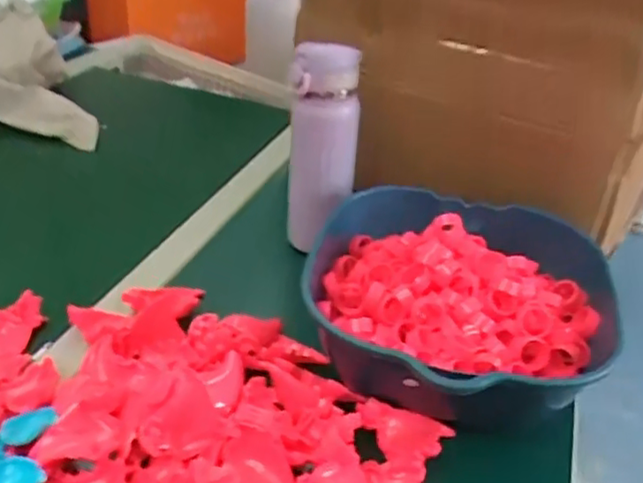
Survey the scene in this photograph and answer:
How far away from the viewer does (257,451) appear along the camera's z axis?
442mm

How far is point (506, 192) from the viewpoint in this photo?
972 millimetres

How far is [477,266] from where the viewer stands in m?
0.550

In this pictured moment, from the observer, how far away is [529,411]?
1.645 feet

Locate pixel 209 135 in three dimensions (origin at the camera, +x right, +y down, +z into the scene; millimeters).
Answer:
(-198, -187, 1140)

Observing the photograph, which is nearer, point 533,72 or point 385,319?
point 385,319

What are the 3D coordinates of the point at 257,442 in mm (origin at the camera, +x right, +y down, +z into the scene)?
(-44, 137, 439)

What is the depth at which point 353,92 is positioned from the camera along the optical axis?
0.638m

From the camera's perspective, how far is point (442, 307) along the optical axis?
51.7 cm

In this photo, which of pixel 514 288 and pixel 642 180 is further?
pixel 642 180

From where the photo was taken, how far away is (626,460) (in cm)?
135.5

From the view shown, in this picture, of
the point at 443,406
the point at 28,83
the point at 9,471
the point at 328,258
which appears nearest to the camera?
the point at 9,471

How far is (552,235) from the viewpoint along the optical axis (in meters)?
0.631

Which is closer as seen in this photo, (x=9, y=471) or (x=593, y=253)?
(x=9, y=471)

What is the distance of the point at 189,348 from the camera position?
523 millimetres

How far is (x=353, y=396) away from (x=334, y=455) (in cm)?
8.1

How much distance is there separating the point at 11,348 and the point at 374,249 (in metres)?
0.331

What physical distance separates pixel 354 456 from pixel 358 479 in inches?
0.62

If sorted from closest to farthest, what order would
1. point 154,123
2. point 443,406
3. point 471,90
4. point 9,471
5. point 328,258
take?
point 9,471 < point 443,406 < point 328,258 < point 471,90 < point 154,123

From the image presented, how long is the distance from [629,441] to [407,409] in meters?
1.089

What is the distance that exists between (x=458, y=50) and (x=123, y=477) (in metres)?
0.462

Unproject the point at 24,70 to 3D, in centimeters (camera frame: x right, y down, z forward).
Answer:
(-40.7, -23.4, 87.9)

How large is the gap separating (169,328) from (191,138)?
0.653 meters
